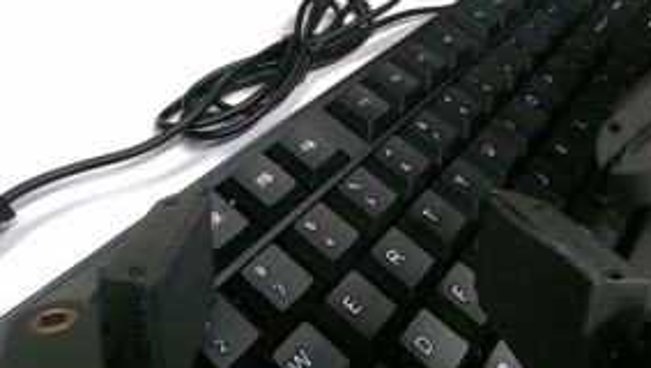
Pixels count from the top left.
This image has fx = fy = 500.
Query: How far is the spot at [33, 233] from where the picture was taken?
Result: ~13.4 centimeters
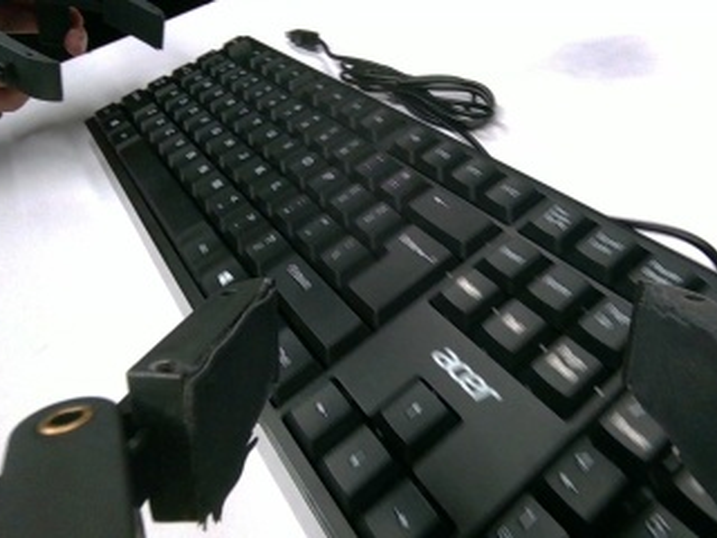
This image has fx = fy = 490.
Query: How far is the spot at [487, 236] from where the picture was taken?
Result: ~16.4 centimeters
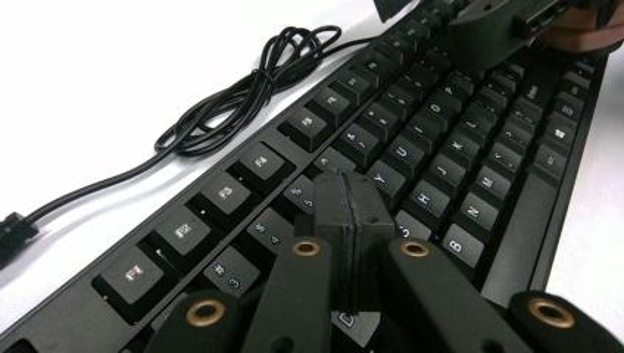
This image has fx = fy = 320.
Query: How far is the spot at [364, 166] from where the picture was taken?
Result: ~13.5 centimeters
